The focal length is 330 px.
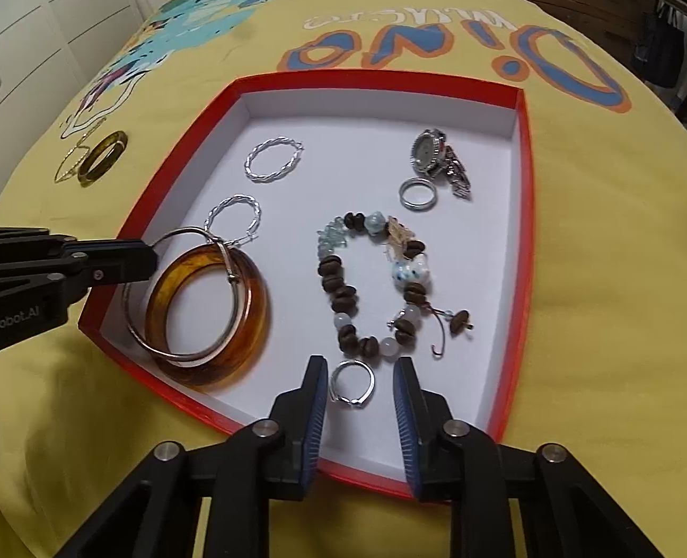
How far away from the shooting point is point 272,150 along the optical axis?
0.698 ft

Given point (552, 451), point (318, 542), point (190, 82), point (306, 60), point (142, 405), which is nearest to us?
point (552, 451)

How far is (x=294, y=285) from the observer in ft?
0.520

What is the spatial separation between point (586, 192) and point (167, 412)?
0.253 m

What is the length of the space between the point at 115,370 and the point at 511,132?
0.275 m

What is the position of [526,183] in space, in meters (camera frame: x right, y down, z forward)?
(0.082, -0.044, 0.127)

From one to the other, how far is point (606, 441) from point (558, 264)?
0.086 m

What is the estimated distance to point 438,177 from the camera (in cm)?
17.3

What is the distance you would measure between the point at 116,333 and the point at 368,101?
215 mm

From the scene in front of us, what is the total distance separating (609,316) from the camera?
0.114 m

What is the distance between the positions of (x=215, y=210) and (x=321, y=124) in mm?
96

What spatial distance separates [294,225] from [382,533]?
0.505ft

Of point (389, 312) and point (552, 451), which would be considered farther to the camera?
point (389, 312)

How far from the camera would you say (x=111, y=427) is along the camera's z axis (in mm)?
129

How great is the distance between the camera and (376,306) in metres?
0.145

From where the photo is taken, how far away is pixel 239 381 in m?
0.140

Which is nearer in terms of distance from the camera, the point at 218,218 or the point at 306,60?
the point at 218,218

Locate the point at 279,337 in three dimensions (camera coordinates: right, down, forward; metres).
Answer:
(-0.030, 0.027, 0.147)

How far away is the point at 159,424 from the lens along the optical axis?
0.418 feet

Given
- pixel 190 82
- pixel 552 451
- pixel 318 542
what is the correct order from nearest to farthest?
pixel 552 451
pixel 318 542
pixel 190 82

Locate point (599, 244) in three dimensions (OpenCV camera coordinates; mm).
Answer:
(132, -19, 131)

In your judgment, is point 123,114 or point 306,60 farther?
point 123,114

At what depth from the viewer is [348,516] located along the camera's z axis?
0.098 metres
